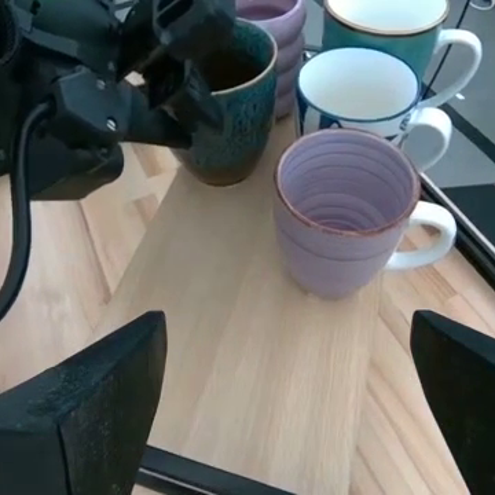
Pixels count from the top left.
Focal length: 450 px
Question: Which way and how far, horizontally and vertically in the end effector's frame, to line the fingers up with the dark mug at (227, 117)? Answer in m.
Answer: Shift 0.029 m to the left and 0.033 m up.

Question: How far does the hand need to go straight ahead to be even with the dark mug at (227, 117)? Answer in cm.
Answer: 23.3 cm along the approach axis.

